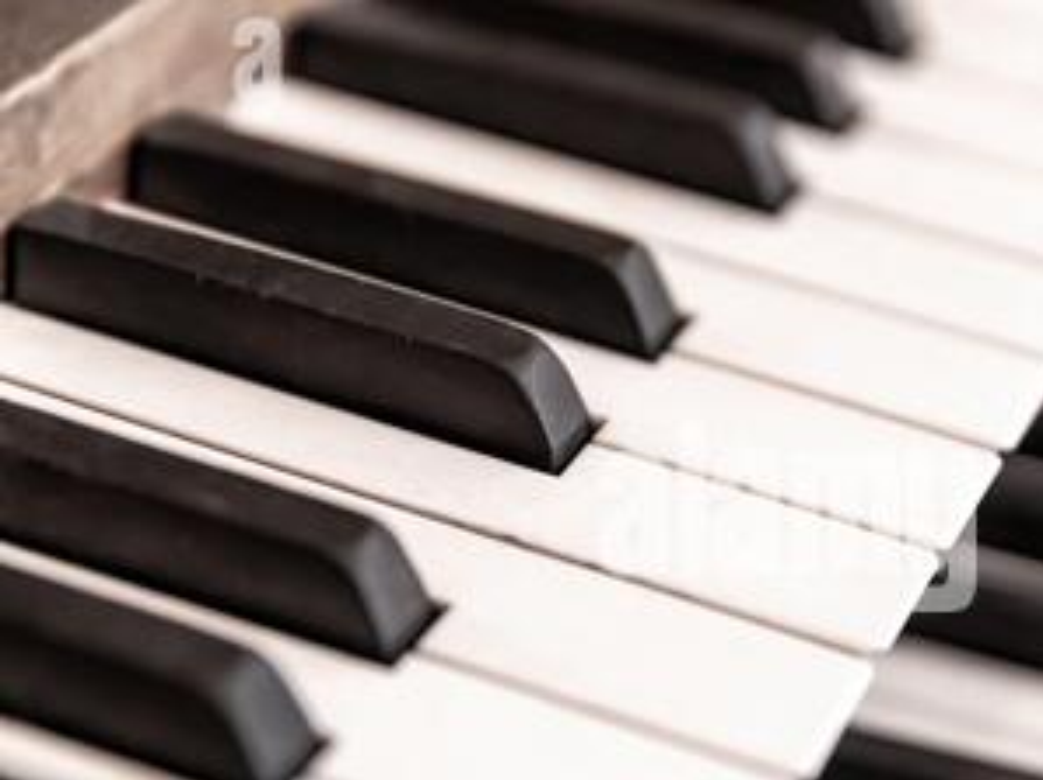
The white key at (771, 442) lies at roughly 55 centimeters from the camera.
